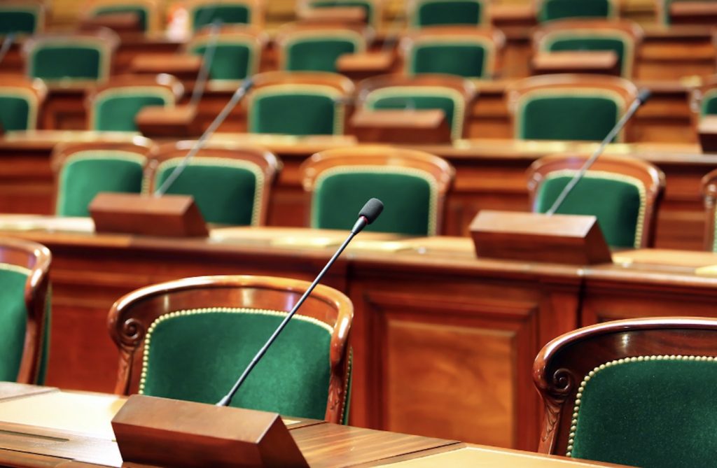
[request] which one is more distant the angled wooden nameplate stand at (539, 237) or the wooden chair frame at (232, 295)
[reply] the angled wooden nameplate stand
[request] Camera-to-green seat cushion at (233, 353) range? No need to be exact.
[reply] approx. 11 feet
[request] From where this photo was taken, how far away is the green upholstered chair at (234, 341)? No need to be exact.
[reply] approx. 11 feet
